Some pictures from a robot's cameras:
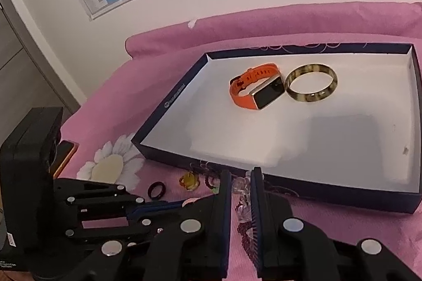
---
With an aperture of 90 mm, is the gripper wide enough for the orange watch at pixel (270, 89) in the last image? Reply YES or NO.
YES

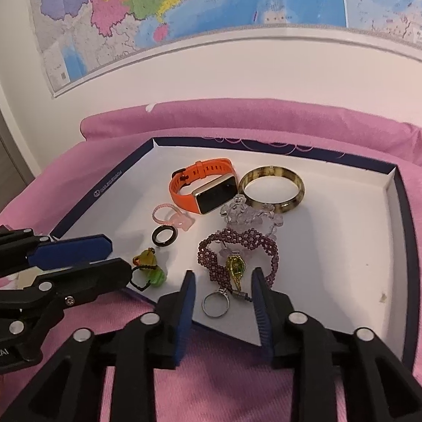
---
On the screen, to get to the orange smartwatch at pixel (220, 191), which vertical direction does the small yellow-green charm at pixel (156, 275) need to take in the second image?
up

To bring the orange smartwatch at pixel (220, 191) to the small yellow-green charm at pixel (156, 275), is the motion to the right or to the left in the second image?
left

